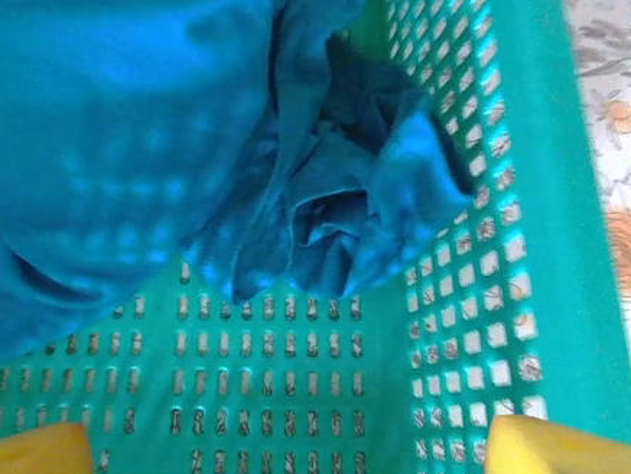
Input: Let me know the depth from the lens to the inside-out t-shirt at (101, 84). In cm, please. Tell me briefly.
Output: 18.4 centimetres from the camera.
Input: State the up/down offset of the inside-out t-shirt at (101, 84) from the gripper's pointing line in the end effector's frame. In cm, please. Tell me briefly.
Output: Looks like 3.8 centimetres up.
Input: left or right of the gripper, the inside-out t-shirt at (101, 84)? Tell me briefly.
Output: The answer is left.
